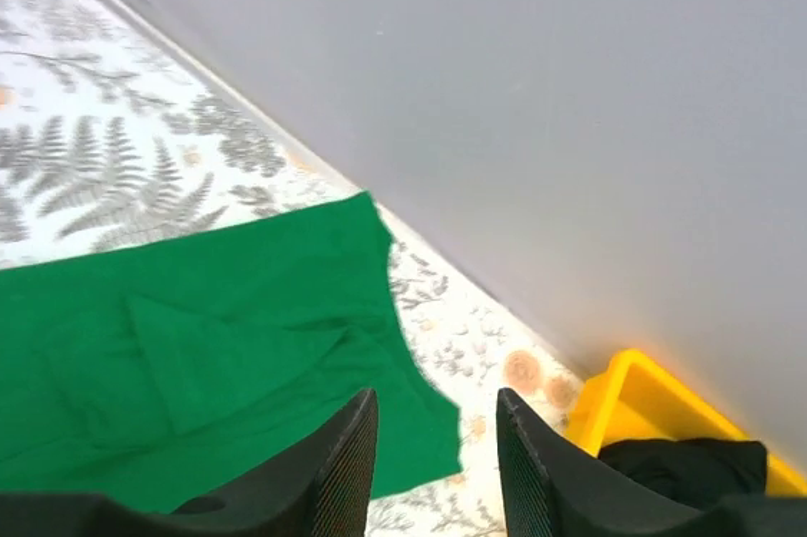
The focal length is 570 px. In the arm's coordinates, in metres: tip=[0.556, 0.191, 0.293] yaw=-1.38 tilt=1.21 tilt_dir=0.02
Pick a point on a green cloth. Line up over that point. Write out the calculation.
Green cloth: pixel (148, 371)
Spot straight below the gripper: (277, 464)
Gap right in the picture ≈ -0.088 m
Gap up in the picture ≈ 0.056 m
Picture right, in the arm's axes = (cos(yaw), sin(yaw)) = (cos(-1.38), sin(-1.38)) = (0.190, -0.982)
Picture up, in the arm's axes = (-sin(yaw), cos(yaw)) = (0.982, 0.190)
Move = gap right × picture right + gap up × picture up = -0.088 × (0.190, -0.982) + 0.056 × (0.982, 0.190) = (0.038, 0.097) m
New position = tip + move = (0.556, 0.191) + (0.038, 0.097) = (0.594, 0.288) m
Length of the move = √(0.038² + 0.097²) = 0.104 m
Lined up before the move (within 0.02 m)? 0.104 ≥ 0.02, so no
